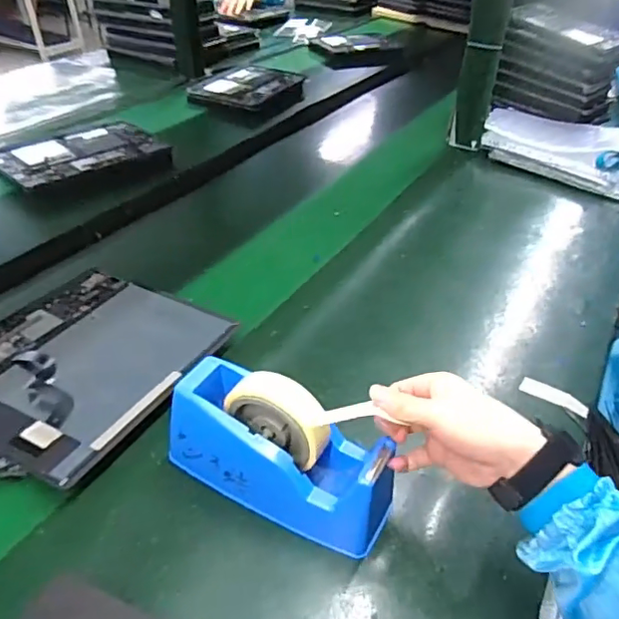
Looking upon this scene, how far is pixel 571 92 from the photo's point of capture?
1.142m

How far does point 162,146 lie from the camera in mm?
1000

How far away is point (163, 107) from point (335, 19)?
3.351ft

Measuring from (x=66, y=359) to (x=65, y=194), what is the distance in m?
0.439

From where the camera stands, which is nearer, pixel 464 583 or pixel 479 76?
pixel 464 583

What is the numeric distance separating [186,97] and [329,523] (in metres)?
1.075

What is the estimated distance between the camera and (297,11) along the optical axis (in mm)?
2007

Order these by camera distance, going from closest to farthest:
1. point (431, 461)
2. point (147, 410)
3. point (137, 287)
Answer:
point (431, 461) < point (147, 410) < point (137, 287)

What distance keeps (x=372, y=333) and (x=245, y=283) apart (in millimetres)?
175

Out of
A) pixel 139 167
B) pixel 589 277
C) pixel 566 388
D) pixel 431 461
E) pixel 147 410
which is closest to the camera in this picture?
pixel 431 461

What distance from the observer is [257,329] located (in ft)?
2.210

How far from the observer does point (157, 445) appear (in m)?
0.537

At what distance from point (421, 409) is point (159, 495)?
25.4 centimetres

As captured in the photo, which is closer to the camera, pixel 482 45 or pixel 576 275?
pixel 576 275

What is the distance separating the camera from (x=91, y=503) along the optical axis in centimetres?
49.6

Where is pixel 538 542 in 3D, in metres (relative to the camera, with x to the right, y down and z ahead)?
(0.159, 0.162, 0.369)

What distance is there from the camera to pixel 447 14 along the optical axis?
1981mm

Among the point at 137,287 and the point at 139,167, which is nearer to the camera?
the point at 137,287

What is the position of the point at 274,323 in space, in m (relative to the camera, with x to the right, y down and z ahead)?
(-0.041, 0.018, 0.687)

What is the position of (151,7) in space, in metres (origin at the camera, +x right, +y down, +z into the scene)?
(-0.356, -0.688, 1.345)

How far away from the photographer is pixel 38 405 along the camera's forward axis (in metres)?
0.540

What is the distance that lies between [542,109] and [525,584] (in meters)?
1.073

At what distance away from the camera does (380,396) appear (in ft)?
1.381
